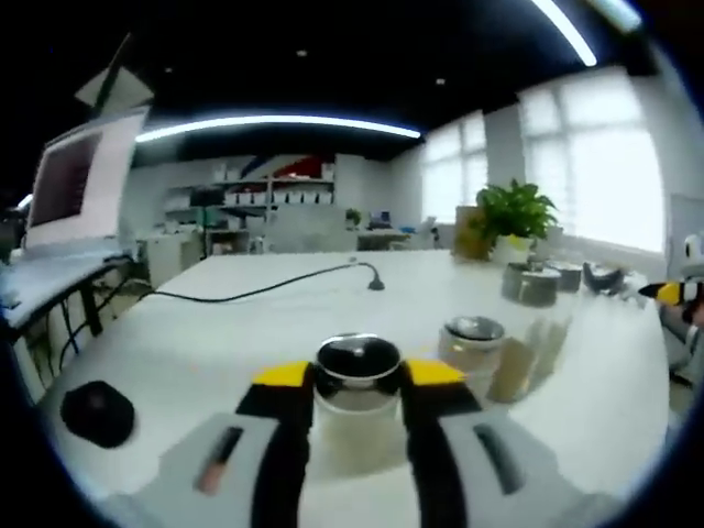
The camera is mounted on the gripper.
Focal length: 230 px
Prompt: Depth order question: does pixel [371, 364] come after the white counter near [219, 331] going away from the camera?
Options: No | Yes
Response: No

Prompt: From the camera's point of view, which is nearer: pixel [202, 201] or pixel [319, 330]?
Options: pixel [202, 201] | pixel [319, 330]
Response: pixel [319, 330]

Prompt: how far away is pixel [436, 199] from the camera in this shot
Options: 0.95 metres | 2.42 metres | 3.86 metres | 1.52 metres
Response: 3.86 metres

Prompt: What distance separates pixel [320, 186] from the camera?
Options: 7.29 metres | 5.01 metres | 3.44 metres | 10.63 metres
Response: 5.01 metres

Prompt: what depth is pixel [394, 405] at
Options: 0.10 metres | 0.05 metres
Response: 0.10 metres

Prompt: Next, the distance between pixel [371, 364] and the white counter near [219, 331].
Options: 0.58 metres | 0.13 metres | 0.27 metres | 0.06 metres
Response: 0.27 metres

